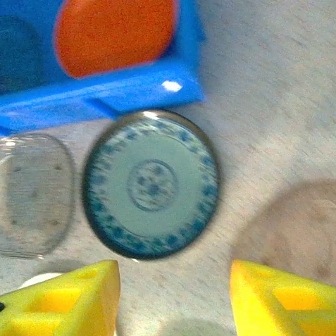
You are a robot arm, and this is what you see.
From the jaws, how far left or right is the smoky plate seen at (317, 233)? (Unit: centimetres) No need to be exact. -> 13 centimeters to the right
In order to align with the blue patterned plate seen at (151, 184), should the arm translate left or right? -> Left
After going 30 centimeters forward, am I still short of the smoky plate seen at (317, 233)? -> No
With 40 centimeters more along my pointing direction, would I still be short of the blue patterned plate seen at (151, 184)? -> No
